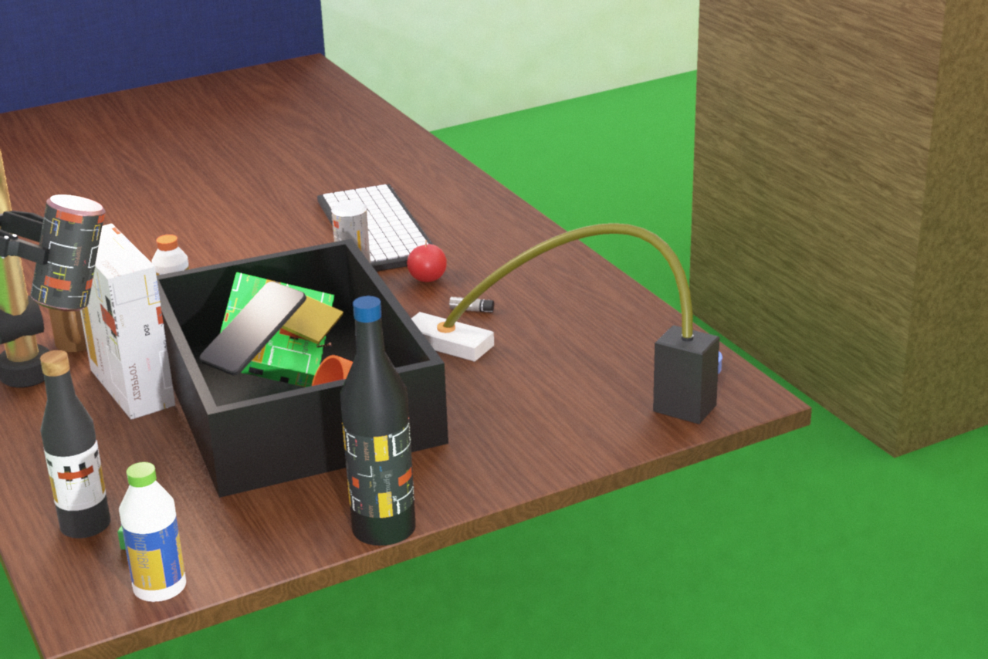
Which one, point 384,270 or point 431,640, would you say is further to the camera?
point 431,640

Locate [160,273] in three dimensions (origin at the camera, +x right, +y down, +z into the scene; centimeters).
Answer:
(-49.6, -8.3, 231.8)

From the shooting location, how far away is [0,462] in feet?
6.550

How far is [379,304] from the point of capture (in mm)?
1702

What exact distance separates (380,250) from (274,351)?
44.5 cm

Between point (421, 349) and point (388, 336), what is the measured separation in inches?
6.20

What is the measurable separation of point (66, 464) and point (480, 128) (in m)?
3.231

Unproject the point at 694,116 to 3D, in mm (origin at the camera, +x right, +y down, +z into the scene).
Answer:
(635, -677, 4938)

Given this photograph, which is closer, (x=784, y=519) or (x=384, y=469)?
(x=384, y=469)

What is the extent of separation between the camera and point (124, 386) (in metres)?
2.058

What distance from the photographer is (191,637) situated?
108.97 inches

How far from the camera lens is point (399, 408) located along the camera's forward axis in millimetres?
1744

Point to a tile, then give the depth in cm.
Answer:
(312, 320), 210.7 cm

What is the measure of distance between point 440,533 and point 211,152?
1295mm

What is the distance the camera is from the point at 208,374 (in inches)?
85.57

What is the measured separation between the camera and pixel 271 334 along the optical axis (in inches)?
80.06

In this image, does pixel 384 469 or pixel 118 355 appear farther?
pixel 118 355

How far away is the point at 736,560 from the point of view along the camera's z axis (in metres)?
2.917

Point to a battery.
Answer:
[475,305]
